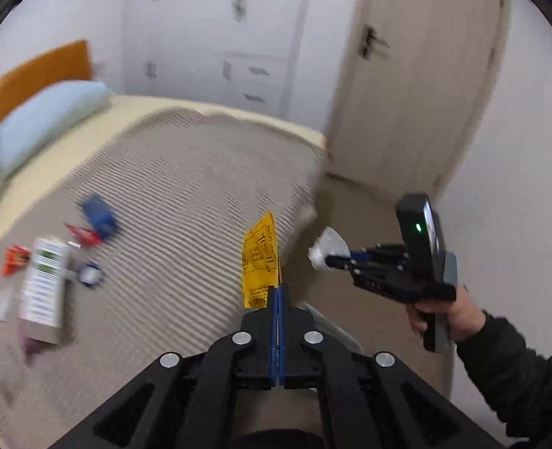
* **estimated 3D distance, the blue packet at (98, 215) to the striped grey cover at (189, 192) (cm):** 25
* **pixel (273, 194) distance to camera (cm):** 61
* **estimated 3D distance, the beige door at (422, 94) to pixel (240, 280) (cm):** 136
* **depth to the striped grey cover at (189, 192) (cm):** 58
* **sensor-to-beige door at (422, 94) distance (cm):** 98
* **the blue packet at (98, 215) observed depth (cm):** 41
